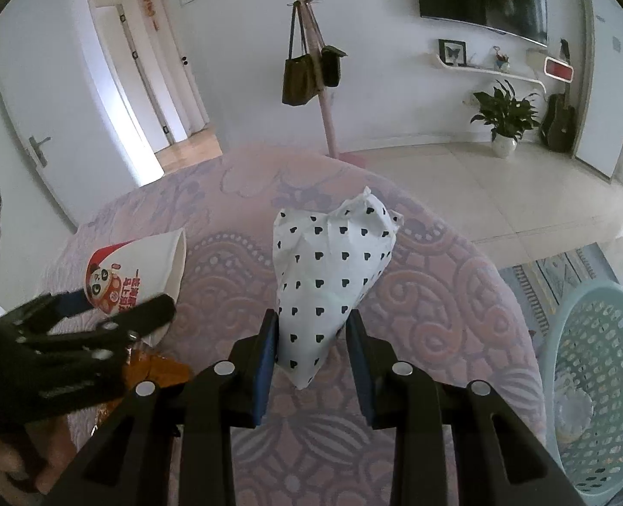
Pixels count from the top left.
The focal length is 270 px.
> How far is the surface at column 421, row 146 beyond the surface at column 223, row 288 as seen from the camera? Use cm. Format: JSON
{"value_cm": 140.7}
> Tell me the distance from the viewpoint to the surface at column 236, row 121. Use cm. Format: JSON
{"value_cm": 145.7}
> How far away from the viewer does the surface at column 219, row 247 sit? Use cm. Format: JSON
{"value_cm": 19.4}
> How far off is the surface at column 430, row 248 from whoever took this picture? Use cm. Format: JSON
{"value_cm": 15.4}
> I'd like the distance from the camera to the surface at column 447, row 123. Use cm. Format: JSON
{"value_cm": 147.0}
> What's the depth to the surface at column 149, row 319? Use cm. Format: JSON
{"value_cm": 11.8}
> Calculate the distance from the surface at column 447, row 123 to the surface at column 219, row 247. Use cm. Format: JSON
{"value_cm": 183.4}
